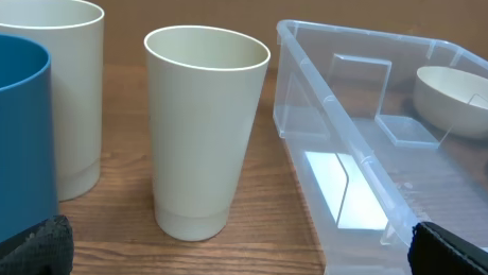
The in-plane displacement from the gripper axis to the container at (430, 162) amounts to 25 cm right and 19 cm down.
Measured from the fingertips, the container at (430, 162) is 44 cm away.
